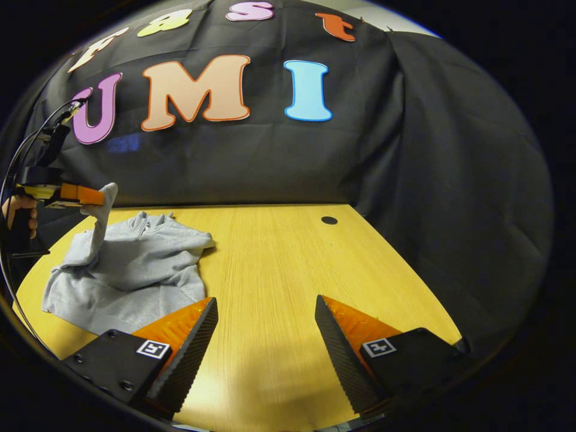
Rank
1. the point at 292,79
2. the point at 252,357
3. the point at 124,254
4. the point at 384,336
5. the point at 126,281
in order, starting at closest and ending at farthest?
1. the point at 384,336
2. the point at 252,357
3. the point at 126,281
4. the point at 124,254
5. the point at 292,79

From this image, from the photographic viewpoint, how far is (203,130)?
523 mm

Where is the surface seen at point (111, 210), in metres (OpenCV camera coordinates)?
(-0.751, -0.036, 0.570)

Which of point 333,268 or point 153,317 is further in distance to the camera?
point 333,268

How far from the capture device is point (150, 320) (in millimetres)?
215

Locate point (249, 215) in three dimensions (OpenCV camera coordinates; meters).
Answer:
(-0.122, -0.001, 0.609)

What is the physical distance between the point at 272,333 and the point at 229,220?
41.2 centimetres

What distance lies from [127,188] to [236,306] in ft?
2.139

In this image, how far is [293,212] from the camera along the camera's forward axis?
2.108 feet

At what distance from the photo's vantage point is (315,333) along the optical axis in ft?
0.797

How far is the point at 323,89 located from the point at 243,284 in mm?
719

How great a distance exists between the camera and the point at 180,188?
0.599 m

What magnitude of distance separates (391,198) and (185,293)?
838mm

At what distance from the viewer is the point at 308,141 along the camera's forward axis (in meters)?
0.609

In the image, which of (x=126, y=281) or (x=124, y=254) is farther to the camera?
(x=124, y=254)

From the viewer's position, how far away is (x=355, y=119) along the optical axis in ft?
1.964

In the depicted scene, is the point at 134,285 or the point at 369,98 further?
the point at 369,98

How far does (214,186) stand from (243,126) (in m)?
0.252

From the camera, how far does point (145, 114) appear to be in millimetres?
422

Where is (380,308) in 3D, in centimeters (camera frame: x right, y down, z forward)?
(17.3, 18.7, 28.3)

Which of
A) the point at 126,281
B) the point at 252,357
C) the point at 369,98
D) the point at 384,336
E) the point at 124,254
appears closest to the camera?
the point at 384,336

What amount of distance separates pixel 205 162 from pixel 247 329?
56.3cm

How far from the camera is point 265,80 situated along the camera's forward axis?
48.8 cm
